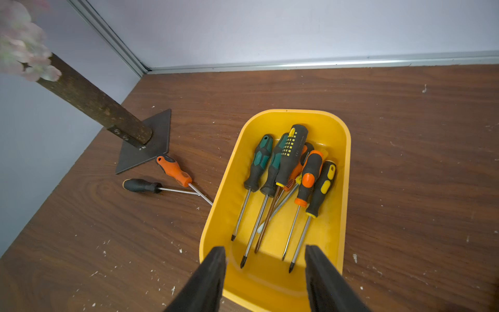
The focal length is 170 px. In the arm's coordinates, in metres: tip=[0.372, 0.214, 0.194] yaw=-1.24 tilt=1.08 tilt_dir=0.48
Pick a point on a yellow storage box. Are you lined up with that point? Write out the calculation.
Yellow storage box: pixel (343, 189)
Spot straight below the gripper: (298, 274)
Gap right in the image ≈ 0.069 m
Gap up in the image ≈ 0.079 m
Image right, in the arm's axes = (cos(yaw), sin(yaw)) = (cos(-1.24), sin(-1.24)) = (0.325, -0.946)
Image up, in the arm's axes = (-sin(yaw), cos(yaw)) = (0.946, 0.325)
Move = gap right * image right + gap up * image up = 0.069 * (0.325, -0.946) + 0.079 * (0.946, 0.325) = (0.097, -0.040) m
New position = tip + move = (0.372, 0.214) + (0.097, -0.040) = (0.469, 0.174) m
Length of the move = sqrt(0.097^2 + (-0.040)^2) = 0.105 m
Lined up (within 0.02 m)? 0.105 >= 0.02, so no
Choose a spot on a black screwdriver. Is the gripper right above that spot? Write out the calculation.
Black screwdriver: pixel (140, 186)
Spot straight below the gripper: (298, 274)
Gap right in the image ≈ -0.307 m
Gap up in the image ≈ 0.146 m
Image right, in the arm's axes = (cos(yaw), sin(yaw)) = (cos(-1.24), sin(-1.24)) = (0.325, -0.946)
Image up, in the arm's axes = (-sin(yaw), cos(yaw)) = (0.946, 0.325)
Move = gap right * image right + gap up * image up = -0.307 * (0.325, -0.946) + 0.146 * (0.946, 0.325) = (0.038, 0.338) m
New position = tip + move = (0.372, 0.214) + (0.038, 0.338) = (0.410, 0.552) m
Length of the move = sqrt(0.038^2 + 0.338^2) = 0.340 m
Lined up (within 0.02 m)? 0.340 >= 0.02, so no
